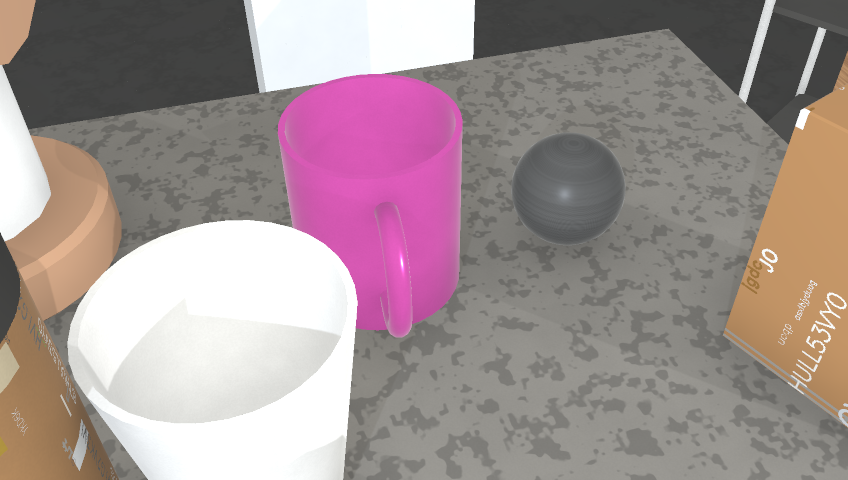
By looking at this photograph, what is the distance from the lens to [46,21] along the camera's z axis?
6.569 feet

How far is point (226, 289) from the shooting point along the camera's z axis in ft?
1.00

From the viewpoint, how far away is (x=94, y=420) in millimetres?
358

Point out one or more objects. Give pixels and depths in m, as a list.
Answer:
- mug [355,206]: 0.343 m

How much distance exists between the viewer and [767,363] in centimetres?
37.2

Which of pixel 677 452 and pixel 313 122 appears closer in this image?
pixel 677 452

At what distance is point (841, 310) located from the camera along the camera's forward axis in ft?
1.07

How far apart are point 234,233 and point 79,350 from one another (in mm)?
66

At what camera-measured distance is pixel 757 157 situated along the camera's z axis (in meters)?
0.49

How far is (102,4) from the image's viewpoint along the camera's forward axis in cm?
206.4

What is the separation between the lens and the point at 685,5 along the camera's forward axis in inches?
79.51

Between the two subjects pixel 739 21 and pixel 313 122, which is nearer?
pixel 313 122

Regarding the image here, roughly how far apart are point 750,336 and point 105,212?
0.32 metres

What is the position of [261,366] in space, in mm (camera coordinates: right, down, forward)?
(-64, 50, 327)

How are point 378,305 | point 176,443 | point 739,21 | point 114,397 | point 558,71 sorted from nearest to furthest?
point 176,443
point 114,397
point 378,305
point 558,71
point 739,21

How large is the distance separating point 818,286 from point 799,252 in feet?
0.05

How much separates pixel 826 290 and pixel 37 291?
34.4 cm

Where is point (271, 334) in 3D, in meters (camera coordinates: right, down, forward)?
(-0.058, 0.036, 0.317)
